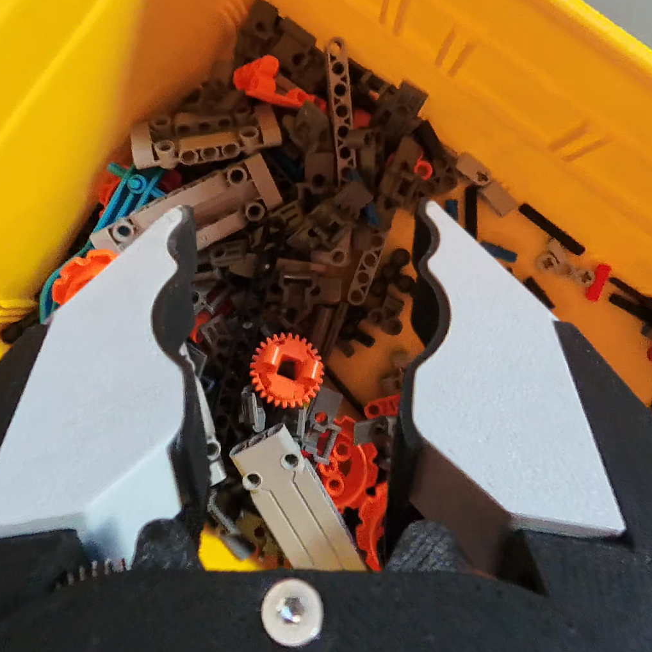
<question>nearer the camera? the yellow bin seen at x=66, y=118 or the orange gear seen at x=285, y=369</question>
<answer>the yellow bin</answer>
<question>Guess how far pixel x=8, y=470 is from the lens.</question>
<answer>7.0 centimeters</answer>
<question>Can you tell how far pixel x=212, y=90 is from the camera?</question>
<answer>19.2 centimeters</answer>
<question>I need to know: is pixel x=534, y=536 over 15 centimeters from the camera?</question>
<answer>nope</answer>
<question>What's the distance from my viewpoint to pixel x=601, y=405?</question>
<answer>8.0 centimeters</answer>
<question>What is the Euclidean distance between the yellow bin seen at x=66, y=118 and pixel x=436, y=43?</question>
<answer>12.3 centimeters</answer>
